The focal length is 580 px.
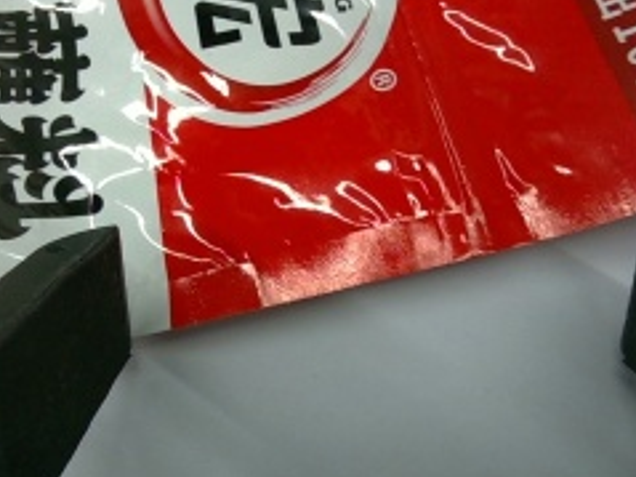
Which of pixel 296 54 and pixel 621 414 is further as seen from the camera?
pixel 296 54

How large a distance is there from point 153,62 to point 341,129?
1.70 inches

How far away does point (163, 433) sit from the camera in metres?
0.101

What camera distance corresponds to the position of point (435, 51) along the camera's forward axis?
115 mm

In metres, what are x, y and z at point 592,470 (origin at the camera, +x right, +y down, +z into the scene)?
(0.045, 0.038, 0.095)

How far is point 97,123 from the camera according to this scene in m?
0.116

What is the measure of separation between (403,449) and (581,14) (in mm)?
88

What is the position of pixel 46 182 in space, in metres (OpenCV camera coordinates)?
(-0.052, -0.011, 0.111)

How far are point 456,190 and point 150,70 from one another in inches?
2.65

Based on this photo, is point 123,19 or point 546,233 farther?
point 123,19

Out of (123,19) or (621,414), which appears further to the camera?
(123,19)

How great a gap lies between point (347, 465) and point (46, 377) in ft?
0.170

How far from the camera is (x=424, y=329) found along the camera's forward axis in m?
0.104

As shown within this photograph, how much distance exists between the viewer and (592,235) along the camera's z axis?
4.22 inches

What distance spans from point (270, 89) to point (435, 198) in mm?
40

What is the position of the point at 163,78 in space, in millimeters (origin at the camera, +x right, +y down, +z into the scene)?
(-32, -33, 119)

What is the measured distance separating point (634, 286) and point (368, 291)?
4.3 centimetres

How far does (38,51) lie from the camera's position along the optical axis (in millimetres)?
121

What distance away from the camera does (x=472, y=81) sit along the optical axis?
0.111 m

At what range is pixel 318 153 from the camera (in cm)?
11.1

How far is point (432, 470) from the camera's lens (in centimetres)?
9.7
